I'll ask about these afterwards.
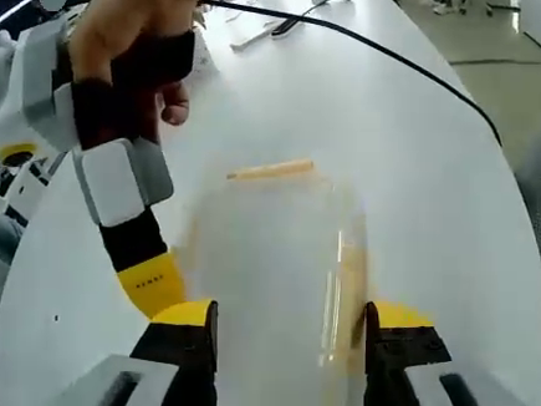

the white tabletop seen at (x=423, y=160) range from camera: 21 centimetres.
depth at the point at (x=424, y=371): 5 centimetres.
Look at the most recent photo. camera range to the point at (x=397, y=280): 17 centimetres.
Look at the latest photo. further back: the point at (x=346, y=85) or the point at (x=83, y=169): The point at (x=346, y=85).
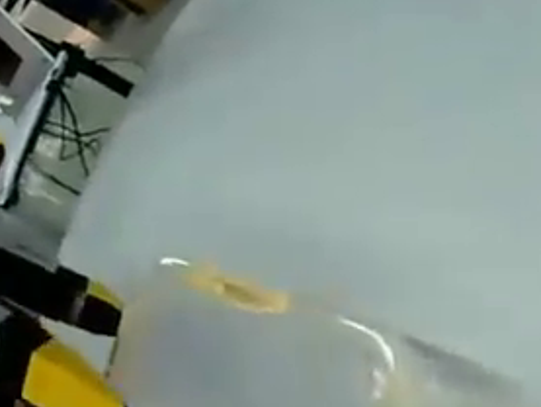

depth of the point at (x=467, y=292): 17 centimetres.
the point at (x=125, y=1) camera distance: 459 centimetres.
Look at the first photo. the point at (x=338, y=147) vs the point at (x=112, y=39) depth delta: 17 centimetres.
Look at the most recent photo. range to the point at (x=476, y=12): 25 centimetres.
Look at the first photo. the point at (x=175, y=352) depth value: 7 centimetres.
